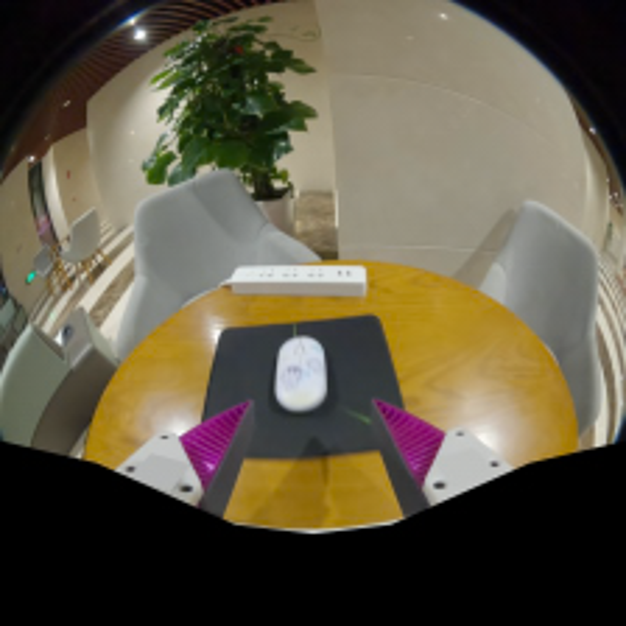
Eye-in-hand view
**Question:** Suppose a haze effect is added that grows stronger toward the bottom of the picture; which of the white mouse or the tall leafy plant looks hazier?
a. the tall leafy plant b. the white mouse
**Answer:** b. the white mouse

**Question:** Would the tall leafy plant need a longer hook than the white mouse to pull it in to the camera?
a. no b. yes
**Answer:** b. yes

